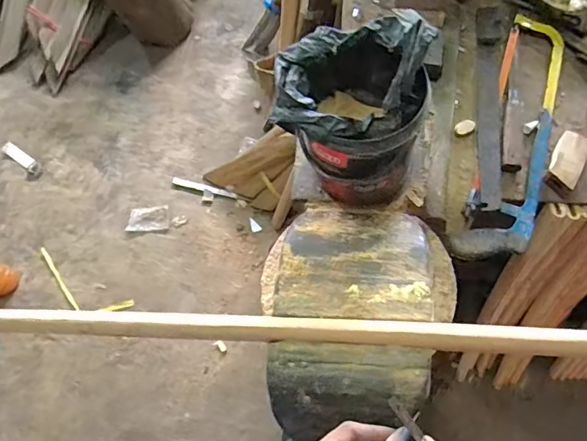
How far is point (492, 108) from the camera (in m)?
0.734
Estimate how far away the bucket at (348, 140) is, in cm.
46.3
